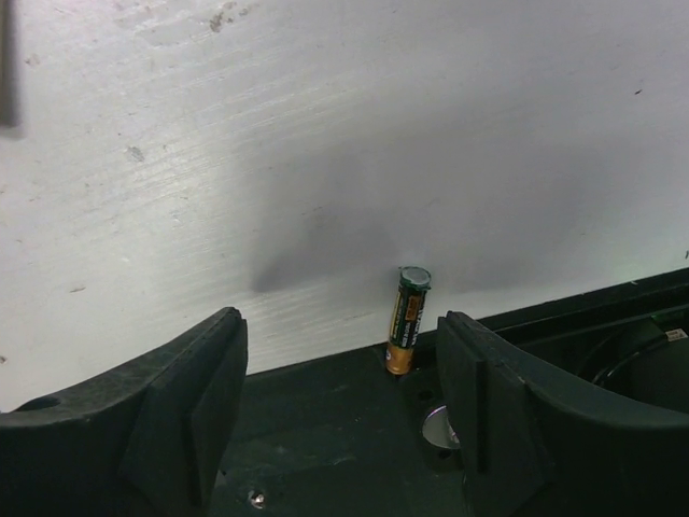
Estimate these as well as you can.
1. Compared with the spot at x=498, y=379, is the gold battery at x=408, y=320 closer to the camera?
no
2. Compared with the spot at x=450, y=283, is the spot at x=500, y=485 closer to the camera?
yes
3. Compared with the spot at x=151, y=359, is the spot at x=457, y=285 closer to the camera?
no
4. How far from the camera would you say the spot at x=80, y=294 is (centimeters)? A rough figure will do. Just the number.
16
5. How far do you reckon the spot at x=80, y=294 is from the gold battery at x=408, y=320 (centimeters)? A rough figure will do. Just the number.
11
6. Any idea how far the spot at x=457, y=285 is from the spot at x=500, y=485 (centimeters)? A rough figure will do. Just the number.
8
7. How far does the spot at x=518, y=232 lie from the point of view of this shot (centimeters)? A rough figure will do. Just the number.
15
